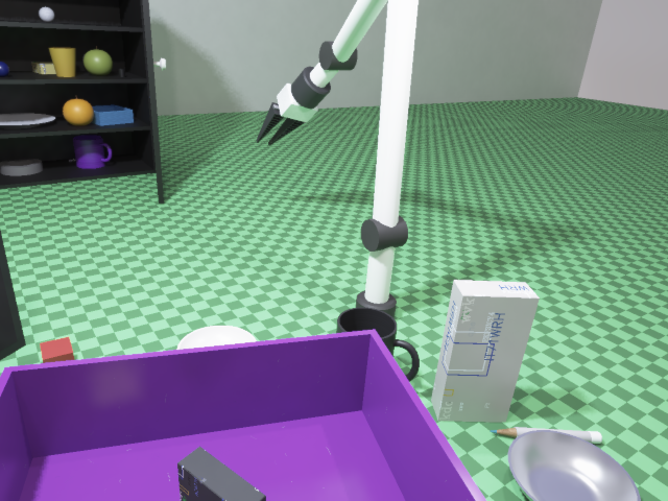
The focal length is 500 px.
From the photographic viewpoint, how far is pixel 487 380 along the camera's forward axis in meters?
0.62

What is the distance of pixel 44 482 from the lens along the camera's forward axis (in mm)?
505

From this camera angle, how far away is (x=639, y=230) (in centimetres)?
136.7

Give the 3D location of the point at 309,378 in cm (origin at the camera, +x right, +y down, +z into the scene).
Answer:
(-2.9, 15.4, 59.5)

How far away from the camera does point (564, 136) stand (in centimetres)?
266.2

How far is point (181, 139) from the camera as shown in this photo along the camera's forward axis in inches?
80.20

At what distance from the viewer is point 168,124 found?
230.6cm

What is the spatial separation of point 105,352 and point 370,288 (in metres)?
0.42

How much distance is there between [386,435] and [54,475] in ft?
1.18

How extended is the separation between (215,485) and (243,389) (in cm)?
14.6

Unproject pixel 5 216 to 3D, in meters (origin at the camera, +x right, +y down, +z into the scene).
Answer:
(-0.785, -0.081, 1.156)

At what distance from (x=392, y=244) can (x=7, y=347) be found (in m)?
0.53

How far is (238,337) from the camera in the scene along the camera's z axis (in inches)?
29.51

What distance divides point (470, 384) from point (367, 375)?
0.414ft

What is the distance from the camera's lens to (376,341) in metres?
0.58

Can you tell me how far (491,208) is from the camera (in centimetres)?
145.8

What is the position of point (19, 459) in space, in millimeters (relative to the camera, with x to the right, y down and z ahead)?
(-319, 212, 491)
